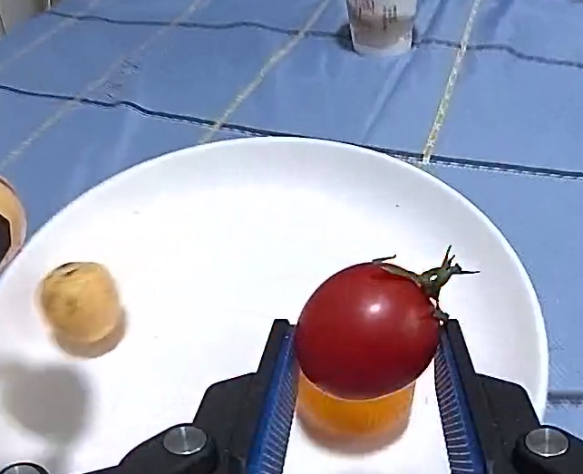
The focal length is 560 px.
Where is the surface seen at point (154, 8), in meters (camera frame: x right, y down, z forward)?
(-0.168, -0.263, 0.605)

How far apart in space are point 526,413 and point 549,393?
0.533ft

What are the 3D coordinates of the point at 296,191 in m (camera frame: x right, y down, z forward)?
(0.003, -0.025, 0.310)

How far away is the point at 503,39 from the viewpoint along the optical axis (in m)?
0.46

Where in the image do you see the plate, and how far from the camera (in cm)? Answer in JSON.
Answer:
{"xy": [229, 212], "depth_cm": 31.0}

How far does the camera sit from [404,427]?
8.52 inches

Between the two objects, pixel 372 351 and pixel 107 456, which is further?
pixel 107 456

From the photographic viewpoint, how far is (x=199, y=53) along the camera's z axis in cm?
50.1

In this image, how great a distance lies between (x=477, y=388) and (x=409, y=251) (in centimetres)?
18.9

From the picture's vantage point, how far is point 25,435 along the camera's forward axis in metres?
0.22

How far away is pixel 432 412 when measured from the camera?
0.22 m

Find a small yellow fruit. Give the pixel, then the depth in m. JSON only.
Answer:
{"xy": [82, 305], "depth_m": 0.239}

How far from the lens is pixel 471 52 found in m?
0.45

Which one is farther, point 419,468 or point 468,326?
point 468,326

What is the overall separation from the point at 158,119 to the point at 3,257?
285 millimetres

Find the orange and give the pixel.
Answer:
(354, 413)

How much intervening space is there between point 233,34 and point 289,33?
5.6cm

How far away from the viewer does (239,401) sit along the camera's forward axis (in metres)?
0.10

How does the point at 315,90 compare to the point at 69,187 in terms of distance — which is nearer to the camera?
the point at 69,187

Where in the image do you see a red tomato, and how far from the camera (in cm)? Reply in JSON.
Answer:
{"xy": [364, 327], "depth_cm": 10.8}

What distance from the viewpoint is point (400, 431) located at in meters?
0.21
